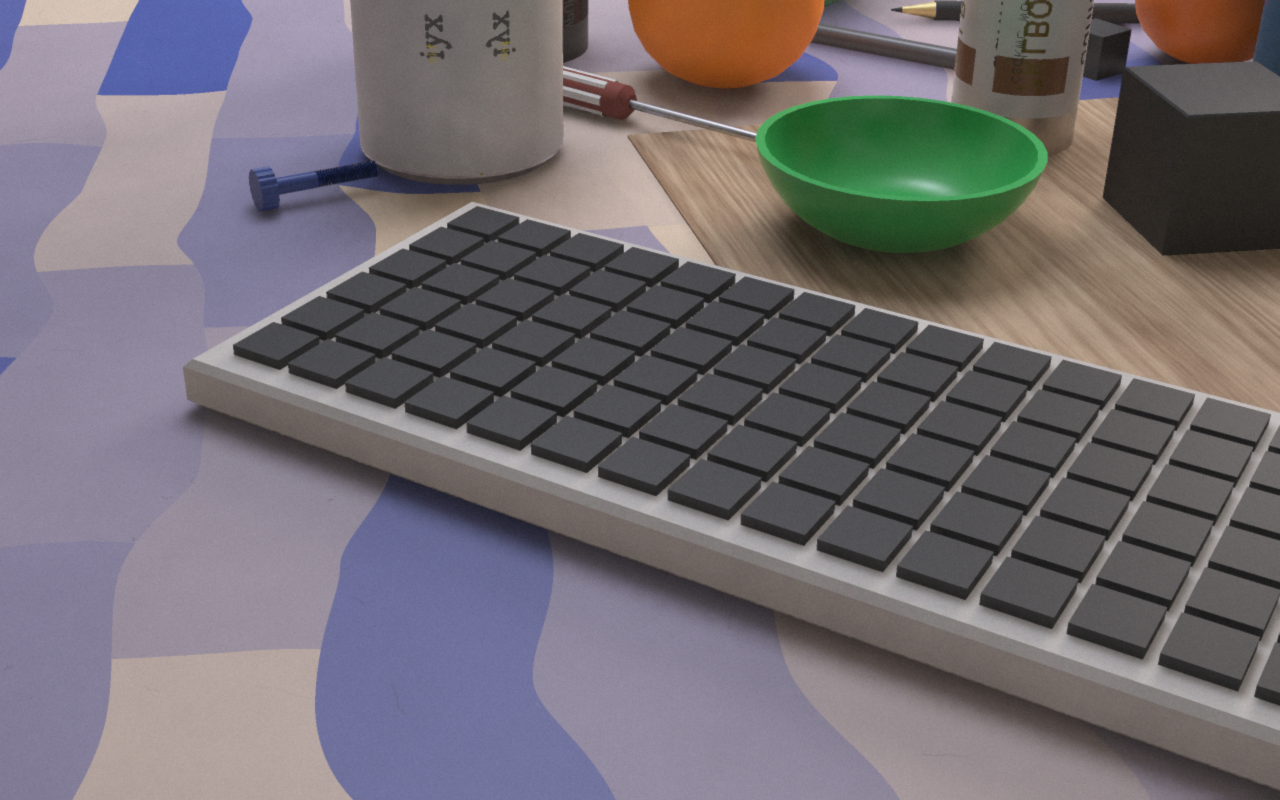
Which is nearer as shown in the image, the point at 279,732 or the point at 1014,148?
the point at 279,732

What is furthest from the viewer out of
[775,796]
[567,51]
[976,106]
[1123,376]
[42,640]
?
[567,51]

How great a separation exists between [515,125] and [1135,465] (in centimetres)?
26.7

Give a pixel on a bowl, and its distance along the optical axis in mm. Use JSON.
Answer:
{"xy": [899, 165], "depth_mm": 584}

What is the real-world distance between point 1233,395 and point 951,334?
8.2 cm

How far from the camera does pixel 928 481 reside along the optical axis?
39.5 centimetres

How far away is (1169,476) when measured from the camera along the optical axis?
395mm

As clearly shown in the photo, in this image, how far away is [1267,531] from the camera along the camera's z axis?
1.235ft

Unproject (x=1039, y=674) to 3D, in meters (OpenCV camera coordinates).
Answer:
(0.082, 0.056, 0.343)

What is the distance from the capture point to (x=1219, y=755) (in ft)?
1.079

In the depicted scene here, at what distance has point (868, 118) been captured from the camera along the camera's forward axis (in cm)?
58.6

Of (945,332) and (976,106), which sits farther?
(976,106)

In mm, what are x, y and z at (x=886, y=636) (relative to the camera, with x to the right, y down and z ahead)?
(53, 51, 360)

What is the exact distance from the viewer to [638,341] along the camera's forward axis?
0.450 meters

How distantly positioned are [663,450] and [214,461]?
0.384 feet

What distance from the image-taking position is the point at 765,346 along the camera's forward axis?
0.450 metres

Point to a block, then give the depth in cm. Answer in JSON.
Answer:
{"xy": [1106, 50], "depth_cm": 69.3}

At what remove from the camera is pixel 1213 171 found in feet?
1.744

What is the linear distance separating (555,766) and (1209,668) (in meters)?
0.131
